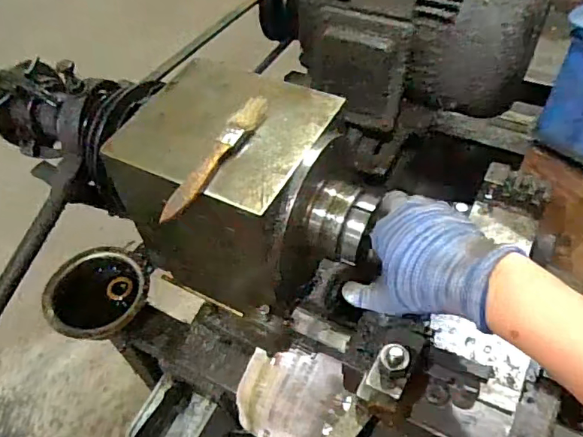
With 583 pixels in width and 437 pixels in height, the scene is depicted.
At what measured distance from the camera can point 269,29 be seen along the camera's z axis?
29.97 inches

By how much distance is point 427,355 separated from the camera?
38.9 centimetres

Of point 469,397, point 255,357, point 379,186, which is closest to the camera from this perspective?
point 469,397

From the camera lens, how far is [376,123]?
2.164 ft

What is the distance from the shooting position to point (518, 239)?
0.524m

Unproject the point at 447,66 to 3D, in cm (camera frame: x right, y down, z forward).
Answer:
(19.3, -18.8, 63.5)

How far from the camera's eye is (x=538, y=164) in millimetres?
604

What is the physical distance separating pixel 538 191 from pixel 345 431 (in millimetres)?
326

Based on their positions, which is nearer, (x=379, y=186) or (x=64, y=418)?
(x=379, y=186)

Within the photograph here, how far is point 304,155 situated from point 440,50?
1.005 ft

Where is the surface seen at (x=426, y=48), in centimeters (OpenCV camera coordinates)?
(16.6, -20.9, 63.1)

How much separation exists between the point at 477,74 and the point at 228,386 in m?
0.497

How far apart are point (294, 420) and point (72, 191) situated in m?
0.360

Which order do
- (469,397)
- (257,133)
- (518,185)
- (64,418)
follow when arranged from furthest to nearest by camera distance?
(64,418) > (518,185) > (257,133) > (469,397)

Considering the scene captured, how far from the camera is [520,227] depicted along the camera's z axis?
1.737ft

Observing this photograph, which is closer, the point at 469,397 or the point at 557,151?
the point at 469,397

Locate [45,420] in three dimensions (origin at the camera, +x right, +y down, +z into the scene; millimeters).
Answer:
(-678, 558, 1346)

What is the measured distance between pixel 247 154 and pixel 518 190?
0.308 m

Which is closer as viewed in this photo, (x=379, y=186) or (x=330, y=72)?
(x=330, y=72)

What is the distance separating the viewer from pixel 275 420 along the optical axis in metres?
0.589

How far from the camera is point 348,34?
616mm

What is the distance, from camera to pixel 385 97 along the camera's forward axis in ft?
2.090

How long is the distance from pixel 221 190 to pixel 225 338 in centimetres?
31.2
